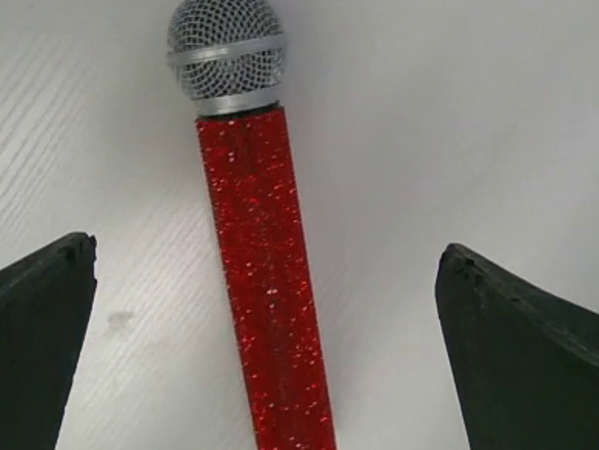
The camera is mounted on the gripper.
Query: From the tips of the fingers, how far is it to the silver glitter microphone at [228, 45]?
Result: 104 mm
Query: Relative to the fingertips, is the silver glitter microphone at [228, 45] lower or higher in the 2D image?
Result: higher
